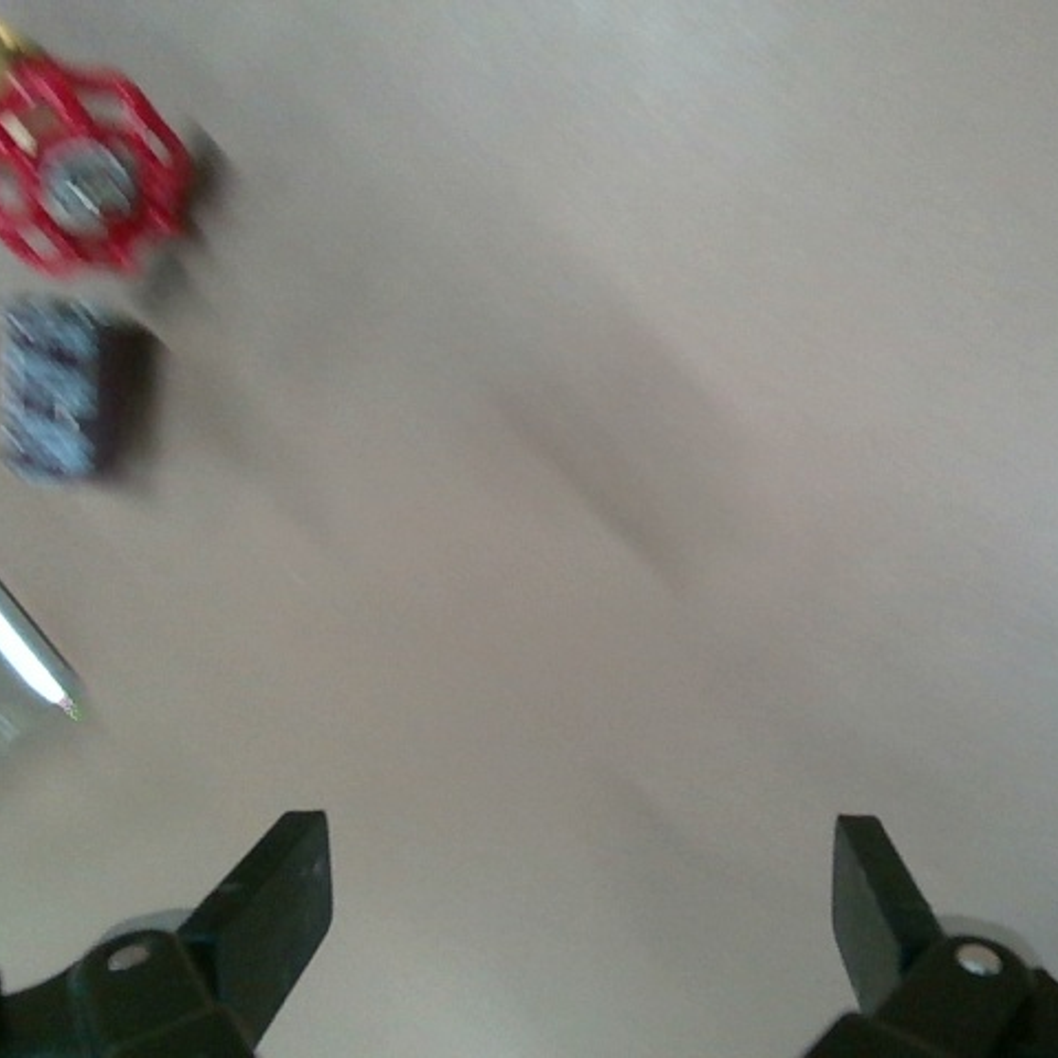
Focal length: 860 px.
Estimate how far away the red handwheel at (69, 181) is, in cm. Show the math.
Real size ≈ 4.8 cm
Edges: (13, 249), (142, 95)
Size in the image = √((142 - 13)² + (249 - 95)²) = 201 px
Distance from the camera = focal length · real size / size in the image = 860 · 4.8 / 201 = 20.5 cm
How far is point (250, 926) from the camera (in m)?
0.12
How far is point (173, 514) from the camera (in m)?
0.26
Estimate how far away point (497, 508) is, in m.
0.24
